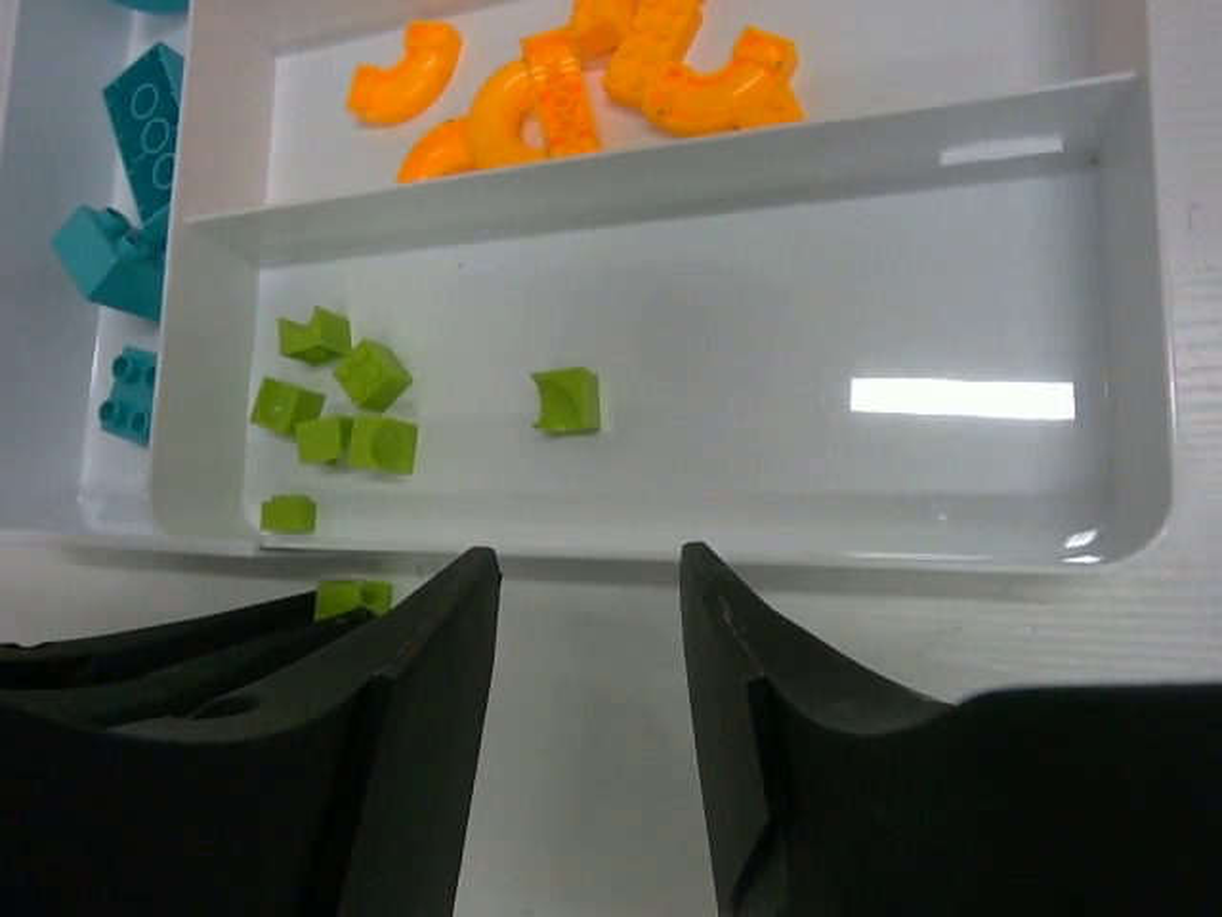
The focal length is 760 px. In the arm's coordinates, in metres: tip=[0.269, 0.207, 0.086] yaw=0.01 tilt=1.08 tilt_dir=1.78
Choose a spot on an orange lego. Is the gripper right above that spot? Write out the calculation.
Orange lego: at (384, 96)
Spot straight below the gripper: (677, 570)
Gap right in the picture ≈ -0.090 m
Gap up in the picture ≈ 0.156 m
Picture right, in the arm's axes = (cos(yaw), sin(yaw)) = (cos(0.01), sin(0.01)) = (1.000, 0.010)
Picture up, in the arm's axes = (-sin(yaw), cos(yaw)) = (-0.010, 1.000)
Move = gap right · picture right + gap up · picture up = -0.090 · (1.000, 0.010) + 0.156 · (-0.010, 1.000) = (-0.092, 0.155) m
New position = tip + move = (0.269, 0.207) + (-0.092, 0.155) = (0.177, 0.362) m
Distance to move = √((-0.092)² + 0.155²) = 0.180 m
Lined up (within 0.02 m)? 0.180 ≥ 0.02, so no
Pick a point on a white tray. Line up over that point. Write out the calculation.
White tray: at (944, 266)
Spot straight below the gripper: (677, 570)
Gap right in the picture ≈ 0.073 m
Gap up in the picture ≈ 0.074 m
Picture right, in the arm's axes = (cos(yaw), sin(yaw)) = (cos(0.01), sin(0.01)) = (1.000, 0.010)
Picture up, in the arm's axes = (-sin(yaw), cos(yaw)) = (-0.010, 1.000)
Move = gap right · picture right + gap up · picture up = 0.073 · (1.000, 0.010) + 0.074 · (-0.010, 1.000) = (0.072, 0.075) m
New position = tip + move = (0.269, 0.207) + (0.072, 0.075) = (0.341, 0.282) m
Distance to move = √(0.072² + 0.075²) = 0.104 m
Lined up already (within 0.02 m)? 0.104 ≥ 0.02, so no
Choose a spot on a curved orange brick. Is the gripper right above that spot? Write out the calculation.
Curved orange brick: at (440, 153)
Spot straight below the gripper: (677, 570)
Gap right in the picture ≈ -0.069 m
Gap up in the picture ≈ 0.130 m
Picture right, in the arm's axes = (cos(yaw), sin(yaw)) = (cos(0.01), sin(0.01)) = (1.000, 0.010)
Picture up, in the arm's axes = (-sin(yaw), cos(yaw)) = (-0.010, 1.000)
Move = gap right · picture right + gap up · picture up = -0.069 · (1.000, 0.010) + 0.130 · (-0.010, 1.000) = (-0.070, 0.129) m
New position = tip + move = (0.269, 0.207) + (-0.070, 0.129) = (0.199, 0.336) m
Distance to move = √((-0.070)² + 0.129²) = 0.147 m
Lined up (within 0.02 m)? 0.147 ≥ 0.02, so no
